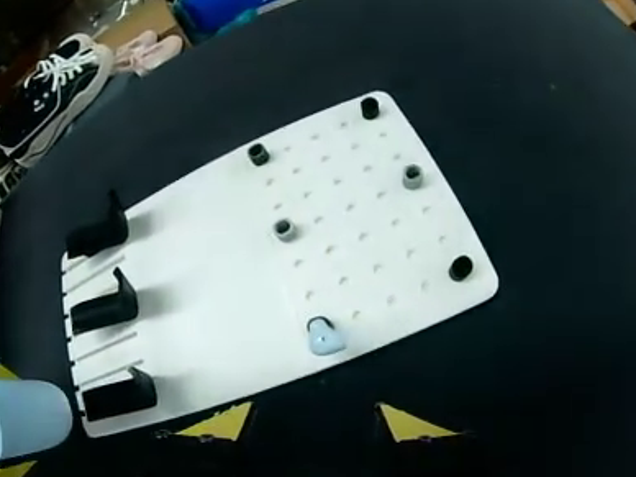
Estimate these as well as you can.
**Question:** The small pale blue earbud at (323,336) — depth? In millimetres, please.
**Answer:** 161 millimeters

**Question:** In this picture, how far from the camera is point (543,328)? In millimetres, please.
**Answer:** 160 millimeters

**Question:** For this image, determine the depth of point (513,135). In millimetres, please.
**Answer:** 206 millimeters

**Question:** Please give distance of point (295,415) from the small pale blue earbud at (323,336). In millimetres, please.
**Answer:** 53 millimeters

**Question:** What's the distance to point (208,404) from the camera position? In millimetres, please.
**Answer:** 178 millimeters

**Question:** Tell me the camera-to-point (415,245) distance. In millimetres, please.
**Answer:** 186 millimeters

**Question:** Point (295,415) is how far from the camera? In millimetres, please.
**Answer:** 172 millimeters

